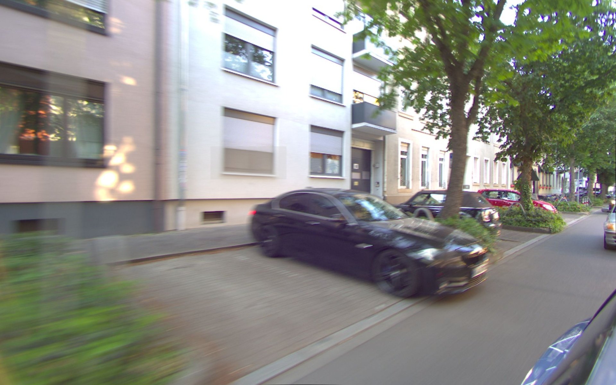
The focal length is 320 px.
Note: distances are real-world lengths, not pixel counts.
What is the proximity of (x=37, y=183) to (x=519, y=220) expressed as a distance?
1470 cm

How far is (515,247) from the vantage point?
808 centimetres

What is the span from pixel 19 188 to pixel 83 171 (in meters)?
1.15

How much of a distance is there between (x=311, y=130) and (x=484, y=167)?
19587mm

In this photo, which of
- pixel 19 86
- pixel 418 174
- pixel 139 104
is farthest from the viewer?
pixel 418 174

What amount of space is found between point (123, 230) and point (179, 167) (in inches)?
80.7

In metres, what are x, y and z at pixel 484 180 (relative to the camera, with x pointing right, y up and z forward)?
(14.63, 0.66, 25.76)

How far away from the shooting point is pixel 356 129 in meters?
14.3

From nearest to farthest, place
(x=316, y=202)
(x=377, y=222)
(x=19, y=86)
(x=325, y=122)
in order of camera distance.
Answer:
(x=377, y=222) → (x=316, y=202) → (x=19, y=86) → (x=325, y=122)

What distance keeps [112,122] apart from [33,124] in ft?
19.2

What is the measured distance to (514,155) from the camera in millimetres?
12785

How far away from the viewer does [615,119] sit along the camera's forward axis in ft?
60.6

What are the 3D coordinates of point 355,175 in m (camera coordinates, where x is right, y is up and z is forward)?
(2.48, 0.62, 15.29)

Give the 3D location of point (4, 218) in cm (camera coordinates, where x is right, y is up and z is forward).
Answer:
(-596, -57, 633)

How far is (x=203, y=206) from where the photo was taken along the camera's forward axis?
30.7 feet

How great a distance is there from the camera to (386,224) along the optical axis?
4.79 m

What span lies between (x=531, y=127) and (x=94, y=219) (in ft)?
46.3

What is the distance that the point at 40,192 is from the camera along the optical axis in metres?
6.69

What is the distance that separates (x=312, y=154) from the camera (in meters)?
14.9

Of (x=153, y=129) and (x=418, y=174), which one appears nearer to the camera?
(x=153, y=129)

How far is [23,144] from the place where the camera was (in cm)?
1075

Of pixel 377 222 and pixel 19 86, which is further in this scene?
pixel 19 86

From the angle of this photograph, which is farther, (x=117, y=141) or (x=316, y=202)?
(x=117, y=141)
